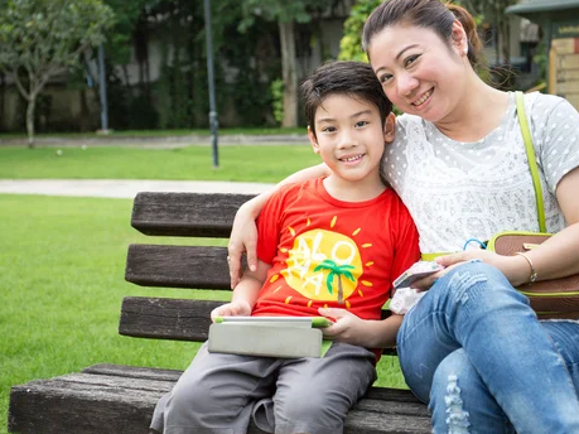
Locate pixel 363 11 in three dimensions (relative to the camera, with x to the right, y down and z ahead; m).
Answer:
(1.59, -4.38, 19.18)

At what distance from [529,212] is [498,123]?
0.92 feet

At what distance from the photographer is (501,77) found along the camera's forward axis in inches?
116

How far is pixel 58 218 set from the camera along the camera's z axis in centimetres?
1034

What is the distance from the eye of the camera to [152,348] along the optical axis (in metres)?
4.84

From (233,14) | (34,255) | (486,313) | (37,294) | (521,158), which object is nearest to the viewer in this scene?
(486,313)

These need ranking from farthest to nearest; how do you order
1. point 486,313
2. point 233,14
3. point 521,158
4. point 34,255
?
point 233,14, point 34,255, point 521,158, point 486,313

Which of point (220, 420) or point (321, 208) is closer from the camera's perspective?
point (220, 420)

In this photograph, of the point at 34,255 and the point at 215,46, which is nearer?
the point at 34,255

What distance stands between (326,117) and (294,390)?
842 millimetres

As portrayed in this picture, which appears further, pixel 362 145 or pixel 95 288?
pixel 95 288

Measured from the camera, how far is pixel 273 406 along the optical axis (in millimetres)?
2382

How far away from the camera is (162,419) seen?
241 cm

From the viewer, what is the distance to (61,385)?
2.70m

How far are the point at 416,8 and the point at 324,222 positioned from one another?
2.25 feet

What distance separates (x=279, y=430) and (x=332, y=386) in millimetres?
178

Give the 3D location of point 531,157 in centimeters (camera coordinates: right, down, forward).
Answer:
(67, -17, 248)

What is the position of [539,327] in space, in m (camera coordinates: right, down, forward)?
(0.57, 0.25, 2.04)

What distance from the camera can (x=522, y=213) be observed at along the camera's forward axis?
2.49 m

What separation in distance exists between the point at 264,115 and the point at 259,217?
3243cm

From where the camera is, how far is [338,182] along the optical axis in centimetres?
282

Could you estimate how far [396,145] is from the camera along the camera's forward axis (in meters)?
2.77

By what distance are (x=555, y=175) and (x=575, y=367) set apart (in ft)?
1.68
